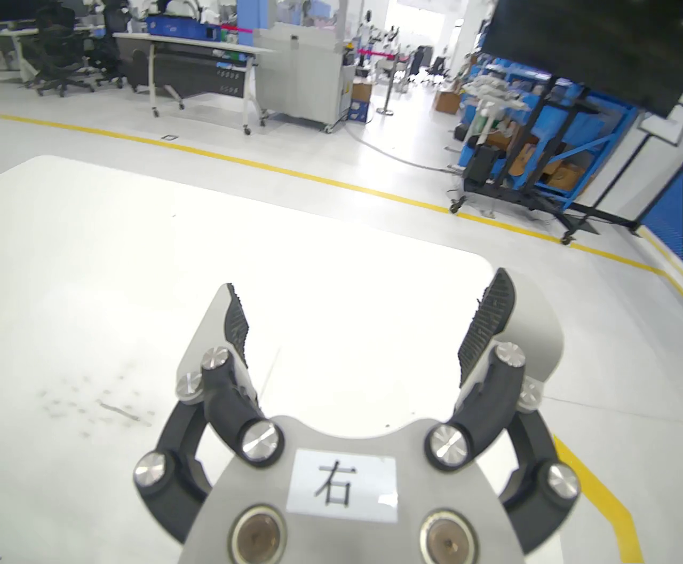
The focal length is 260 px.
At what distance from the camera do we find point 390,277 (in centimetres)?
41.9

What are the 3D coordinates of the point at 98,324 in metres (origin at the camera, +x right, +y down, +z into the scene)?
(-0.298, 0.070, 0.277)

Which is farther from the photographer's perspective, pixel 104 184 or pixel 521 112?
pixel 521 112

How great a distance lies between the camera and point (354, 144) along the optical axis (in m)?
3.01

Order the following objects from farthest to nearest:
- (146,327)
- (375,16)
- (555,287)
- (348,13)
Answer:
(375,16) > (348,13) > (555,287) > (146,327)

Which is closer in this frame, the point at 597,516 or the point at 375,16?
the point at 597,516

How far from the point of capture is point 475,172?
2144 millimetres

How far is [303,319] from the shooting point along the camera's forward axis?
336 millimetres

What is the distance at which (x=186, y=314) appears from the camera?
30.9 centimetres

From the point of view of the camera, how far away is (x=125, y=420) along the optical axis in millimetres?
219

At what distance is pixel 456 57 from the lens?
5.94m

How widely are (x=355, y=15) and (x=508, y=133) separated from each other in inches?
82.73

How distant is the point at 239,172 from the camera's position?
2.09 m

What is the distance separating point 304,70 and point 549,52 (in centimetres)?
232.5

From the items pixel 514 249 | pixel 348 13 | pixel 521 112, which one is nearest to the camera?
pixel 514 249

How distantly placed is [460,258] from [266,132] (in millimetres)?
2997

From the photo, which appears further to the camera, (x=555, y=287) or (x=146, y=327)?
(x=555, y=287)

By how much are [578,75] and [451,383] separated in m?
2.25

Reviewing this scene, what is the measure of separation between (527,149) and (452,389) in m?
3.00

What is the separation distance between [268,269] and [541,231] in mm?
2516

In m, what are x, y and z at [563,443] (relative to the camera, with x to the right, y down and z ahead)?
(0.852, 0.708, 0.937)

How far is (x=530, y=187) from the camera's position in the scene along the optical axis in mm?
2163

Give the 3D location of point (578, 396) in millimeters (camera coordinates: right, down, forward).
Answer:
(1044, 596, 1089)
